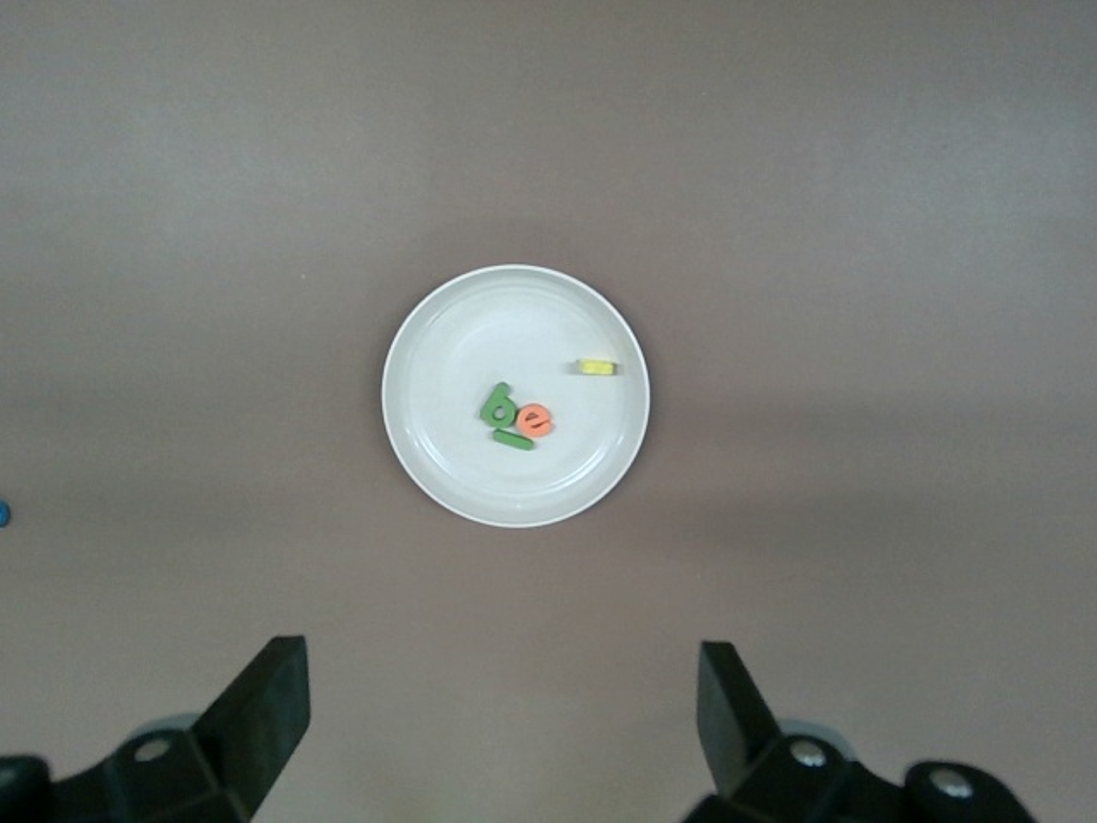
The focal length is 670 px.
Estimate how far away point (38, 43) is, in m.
0.459
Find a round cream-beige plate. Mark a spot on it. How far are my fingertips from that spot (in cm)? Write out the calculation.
Where the fingertips would meet: at (509, 655), depth ~ 16.4 cm
Round cream-beige plate: at (449, 450), depth ~ 51.6 cm
Forward = object depth - fingertip depth = 51.6 - 16.4 = 35.2 cm
Right of the fingertips ~ -6.9 cm
Down from the fingertips ~ -3.2 cm
Total distance = sqrt(forward**2 + right**2 + down**2) = sqrt(35.2**2 + (-6.9)**2 + (-3.2)**2) = 36.0 cm
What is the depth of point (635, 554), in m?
0.541
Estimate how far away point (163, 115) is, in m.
0.469
